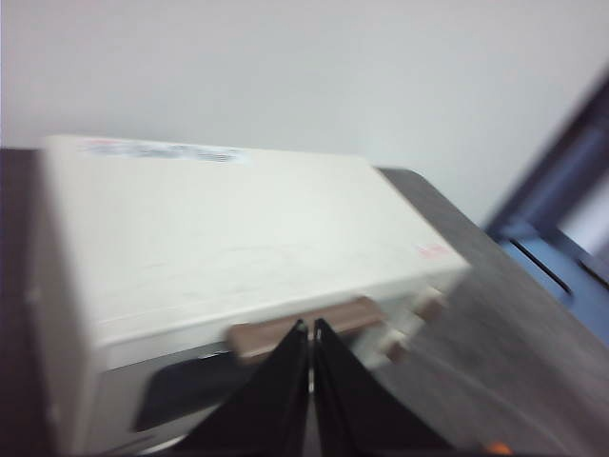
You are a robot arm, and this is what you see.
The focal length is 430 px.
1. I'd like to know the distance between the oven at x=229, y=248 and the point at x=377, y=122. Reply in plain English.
The distance separating the oven at x=229, y=248 and the point at x=377, y=122 is roughly 76.8 centimetres.
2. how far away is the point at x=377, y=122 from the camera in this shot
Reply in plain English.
From the viewpoint of this photo, the point at x=377, y=122 is 101.3 centimetres away.
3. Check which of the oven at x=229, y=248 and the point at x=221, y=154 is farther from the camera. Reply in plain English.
Comparing the oven at x=229, y=248 with the point at x=221, y=154, the object at greater depth is the point at x=221, y=154.
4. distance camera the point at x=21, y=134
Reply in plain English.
From the viewpoint of this photo, the point at x=21, y=134 is 62.5 centimetres away.
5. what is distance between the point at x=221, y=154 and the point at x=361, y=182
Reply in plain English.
Measured in 3D, the distance from the point at x=221, y=154 to the point at x=361, y=182 is 16.8 centimetres.
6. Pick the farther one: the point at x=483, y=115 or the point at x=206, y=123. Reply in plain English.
Between the point at x=206, y=123 and the point at x=483, y=115, the one that lies farther from the camera is the point at x=483, y=115.
